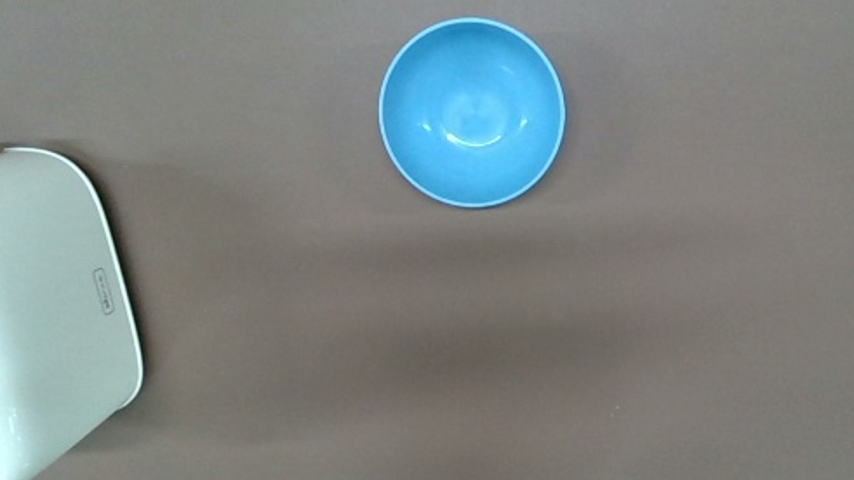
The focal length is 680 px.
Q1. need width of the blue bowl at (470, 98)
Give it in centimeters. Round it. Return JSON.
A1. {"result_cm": 14}

